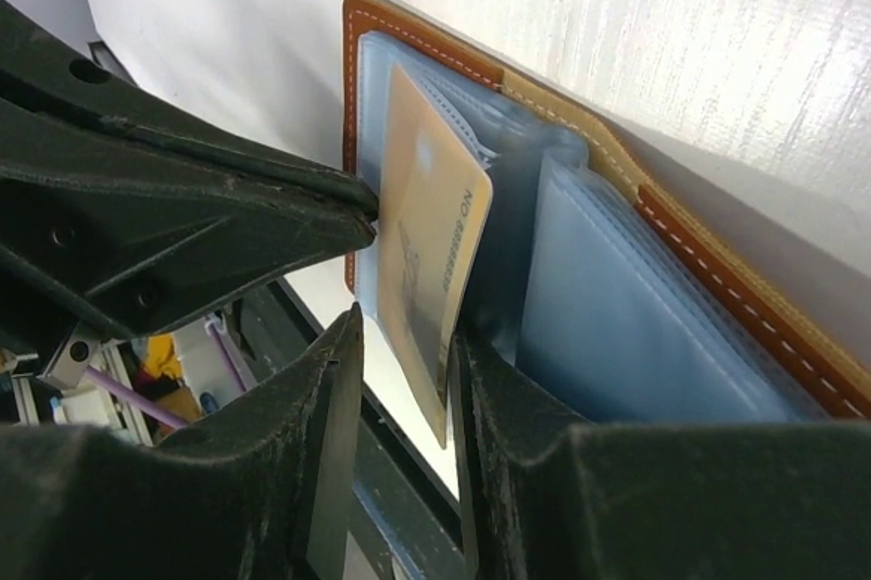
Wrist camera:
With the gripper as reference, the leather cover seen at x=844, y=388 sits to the right.
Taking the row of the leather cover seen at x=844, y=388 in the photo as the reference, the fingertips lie above it.
